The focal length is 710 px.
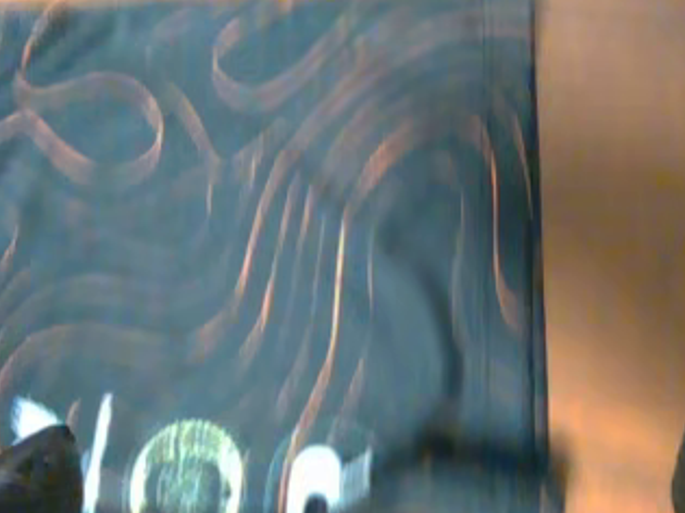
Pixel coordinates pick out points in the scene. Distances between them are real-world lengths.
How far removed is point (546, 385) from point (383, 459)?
0.063 metres

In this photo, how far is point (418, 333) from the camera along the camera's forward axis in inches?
10.21

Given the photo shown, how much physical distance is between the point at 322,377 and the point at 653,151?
5.95 inches

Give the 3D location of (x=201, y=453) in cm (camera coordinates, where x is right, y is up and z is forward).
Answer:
(-5.1, -7.1, 26.1)

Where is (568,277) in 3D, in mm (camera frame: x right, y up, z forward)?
(83, -7, 256)

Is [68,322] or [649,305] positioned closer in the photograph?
[649,305]

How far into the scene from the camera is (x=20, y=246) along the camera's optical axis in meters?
0.291

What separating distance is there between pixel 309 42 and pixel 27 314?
15.8 centimetres

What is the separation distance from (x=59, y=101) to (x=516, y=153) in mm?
194

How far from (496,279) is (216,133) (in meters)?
0.127

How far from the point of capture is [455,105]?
0.278m

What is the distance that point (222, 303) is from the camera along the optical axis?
0.895 ft

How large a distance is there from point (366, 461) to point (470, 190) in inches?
4.22

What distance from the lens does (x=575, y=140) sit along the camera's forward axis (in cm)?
26.8

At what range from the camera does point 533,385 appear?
0.249 meters

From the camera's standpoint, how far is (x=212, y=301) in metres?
0.274

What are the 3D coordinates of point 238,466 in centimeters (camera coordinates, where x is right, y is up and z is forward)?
(-3.7, -7.5, 25.8)

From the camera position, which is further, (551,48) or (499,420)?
(551,48)

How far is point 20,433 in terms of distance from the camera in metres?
0.272

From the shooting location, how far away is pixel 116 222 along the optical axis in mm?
287

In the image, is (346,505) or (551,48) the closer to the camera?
(346,505)
